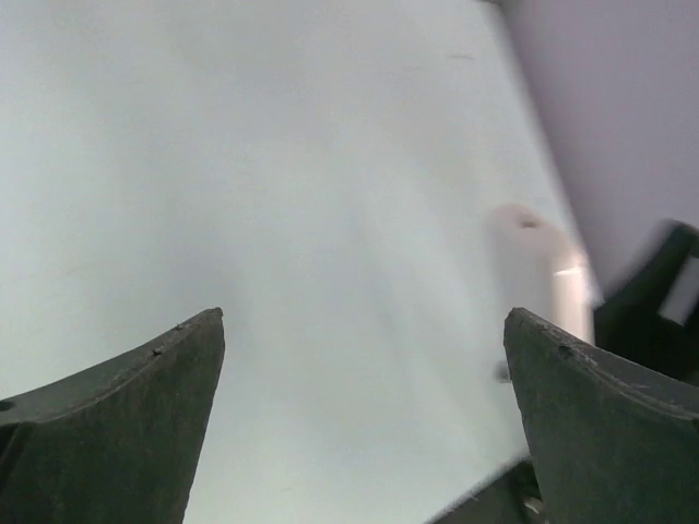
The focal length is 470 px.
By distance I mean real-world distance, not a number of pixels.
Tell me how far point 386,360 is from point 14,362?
1.046ft

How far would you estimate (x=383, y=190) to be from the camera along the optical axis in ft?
1.862

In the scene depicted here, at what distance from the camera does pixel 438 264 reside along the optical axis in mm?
584

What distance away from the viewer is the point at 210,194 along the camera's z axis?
44.3cm

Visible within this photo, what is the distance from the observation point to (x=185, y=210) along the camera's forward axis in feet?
1.395

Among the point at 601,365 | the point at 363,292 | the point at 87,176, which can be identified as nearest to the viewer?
the point at 601,365

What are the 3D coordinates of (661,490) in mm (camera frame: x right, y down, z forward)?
(47, 35, 68)

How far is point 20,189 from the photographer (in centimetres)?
35.9

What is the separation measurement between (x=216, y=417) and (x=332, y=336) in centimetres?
13.4

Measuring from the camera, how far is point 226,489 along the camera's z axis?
0.375 meters

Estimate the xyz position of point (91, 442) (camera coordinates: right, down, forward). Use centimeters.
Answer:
(-4.3, 3.0, 7.9)

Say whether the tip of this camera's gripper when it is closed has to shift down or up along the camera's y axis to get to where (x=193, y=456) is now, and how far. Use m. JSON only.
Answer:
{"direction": "down", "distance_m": 0.032}

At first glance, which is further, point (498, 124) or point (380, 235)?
point (498, 124)

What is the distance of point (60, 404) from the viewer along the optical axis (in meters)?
0.078

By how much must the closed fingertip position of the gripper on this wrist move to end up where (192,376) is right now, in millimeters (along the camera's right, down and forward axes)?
(-46, 10, -26)

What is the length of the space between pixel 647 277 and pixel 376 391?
30.5 cm

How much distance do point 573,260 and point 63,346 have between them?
0.343m

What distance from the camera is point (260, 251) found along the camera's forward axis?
0.454m

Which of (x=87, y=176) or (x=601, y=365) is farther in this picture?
(x=87, y=176)

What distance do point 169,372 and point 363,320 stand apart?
392 millimetres

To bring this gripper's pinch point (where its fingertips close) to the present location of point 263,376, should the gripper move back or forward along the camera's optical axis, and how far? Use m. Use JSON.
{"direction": "forward", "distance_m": 0.271}

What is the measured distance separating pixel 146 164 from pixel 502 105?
1.972 feet

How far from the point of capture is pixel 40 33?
0.402m

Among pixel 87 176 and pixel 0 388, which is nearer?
pixel 0 388

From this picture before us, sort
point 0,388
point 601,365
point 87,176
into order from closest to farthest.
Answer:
point 601,365 < point 0,388 < point 87,176

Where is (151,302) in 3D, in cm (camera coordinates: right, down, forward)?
(-16.0, 3.3, 38.6)

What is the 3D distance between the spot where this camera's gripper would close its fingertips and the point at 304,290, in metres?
0.323
